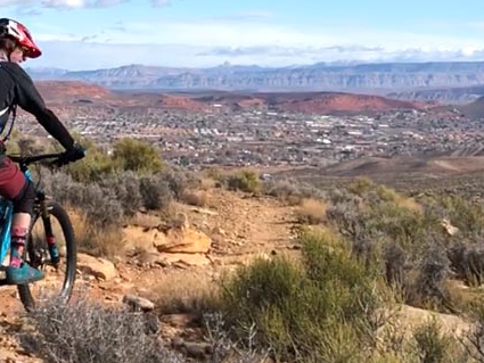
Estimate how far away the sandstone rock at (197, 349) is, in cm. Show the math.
Opposite edges: (179, 347), (211, 350)
Real size ≈ 23.6 cm
Size in pixels = √((211 − 179)² + (350 − 347)²) = 32 px
Focal length ≈ 840 px
Distance = focal length × real size / size in pixels = 840 × 23.6 / 32 = 619.5 cm
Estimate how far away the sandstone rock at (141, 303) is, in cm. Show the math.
Opposite edges: (122, 298), (155, 308)
Real size ≈ 29.7 cm
Size in pixels = √((155 − 122)² + (308 − 298)²) = 34 px
Distance = focal length × real size / size in pixels = 840 × 29.7 / 34 = 733.8 cm
